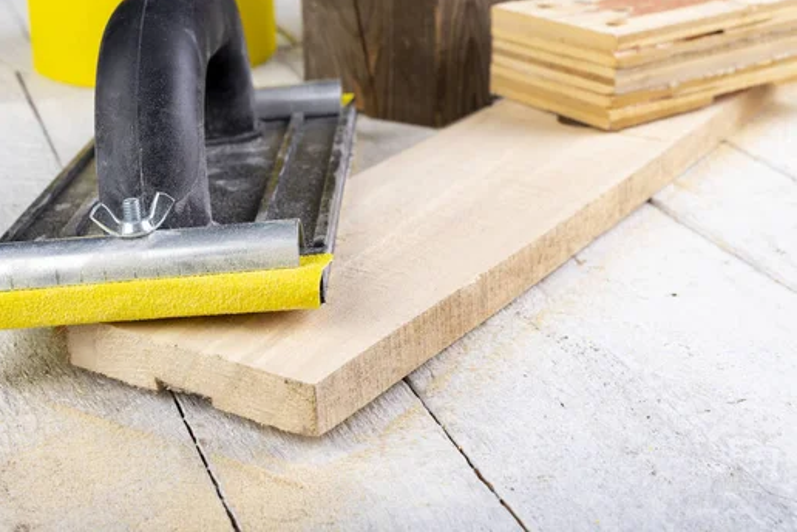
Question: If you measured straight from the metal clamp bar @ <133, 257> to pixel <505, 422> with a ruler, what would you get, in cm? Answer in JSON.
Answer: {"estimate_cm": 13.0}

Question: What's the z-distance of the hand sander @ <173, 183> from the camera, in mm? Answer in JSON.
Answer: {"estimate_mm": 584}

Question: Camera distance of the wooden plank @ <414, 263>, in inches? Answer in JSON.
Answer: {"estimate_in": 23.8}

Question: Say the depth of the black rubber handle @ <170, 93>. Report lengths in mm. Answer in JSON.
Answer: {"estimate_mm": 594}

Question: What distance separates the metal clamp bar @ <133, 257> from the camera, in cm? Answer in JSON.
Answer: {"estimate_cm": 55.6}

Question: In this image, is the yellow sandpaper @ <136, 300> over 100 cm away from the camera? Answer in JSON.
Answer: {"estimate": false}

